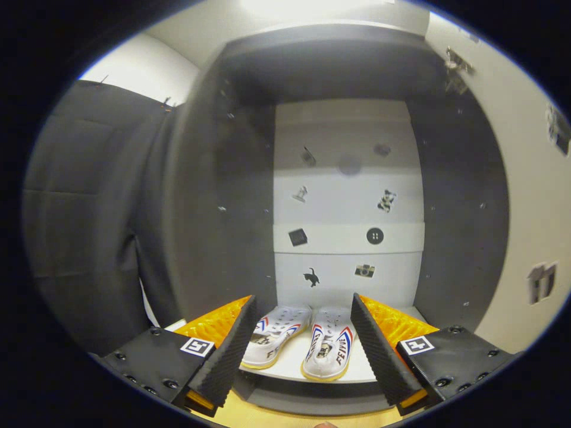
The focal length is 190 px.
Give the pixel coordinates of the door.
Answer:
(535, 208)

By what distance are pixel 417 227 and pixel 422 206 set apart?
0.053 m

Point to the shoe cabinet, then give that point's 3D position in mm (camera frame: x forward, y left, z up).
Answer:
(457, 237), at (213, -263, -39)

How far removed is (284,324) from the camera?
0.925 ft

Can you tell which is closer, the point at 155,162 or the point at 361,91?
the point at 361,91

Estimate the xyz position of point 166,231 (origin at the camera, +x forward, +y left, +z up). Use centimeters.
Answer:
(16.6, 11.7, -1.8)

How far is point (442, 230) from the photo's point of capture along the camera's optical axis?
0.262 m

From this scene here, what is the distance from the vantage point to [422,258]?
334 millimetres

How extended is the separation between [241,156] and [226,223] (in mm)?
129

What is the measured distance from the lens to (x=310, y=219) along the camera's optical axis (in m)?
0.405

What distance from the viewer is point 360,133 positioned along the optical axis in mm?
386

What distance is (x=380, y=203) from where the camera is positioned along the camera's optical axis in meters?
0.367

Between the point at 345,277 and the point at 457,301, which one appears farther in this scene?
the point at 345,277

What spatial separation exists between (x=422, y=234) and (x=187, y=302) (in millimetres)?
434

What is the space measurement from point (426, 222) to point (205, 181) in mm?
408

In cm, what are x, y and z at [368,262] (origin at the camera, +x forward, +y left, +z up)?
(36.8, -17.1, -11.6)

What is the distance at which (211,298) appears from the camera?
0.209 meters

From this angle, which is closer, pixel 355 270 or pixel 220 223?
pixel 220 223

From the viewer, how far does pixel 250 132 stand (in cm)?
32.6
